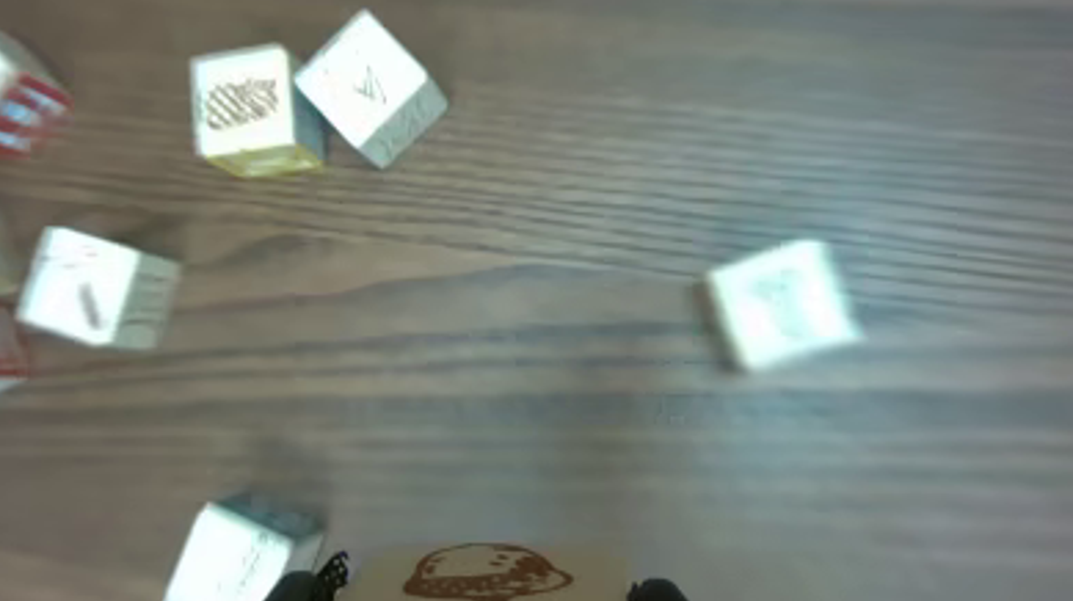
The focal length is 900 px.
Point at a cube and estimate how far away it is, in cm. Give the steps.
Location: (379, 97)
Edge pixels: (326, 46), (417, 137)
Span in the image = sqrt((417 - 326)**2 + (137 - 46)**2) = 129 px
True span ~ 3.9 cm
Distance from the camera = focal length * true span / span in the image = 900 * 3.9 / 129 = 27.2 cm
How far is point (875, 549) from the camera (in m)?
0.26
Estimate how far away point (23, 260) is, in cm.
30.9
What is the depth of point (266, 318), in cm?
29.3
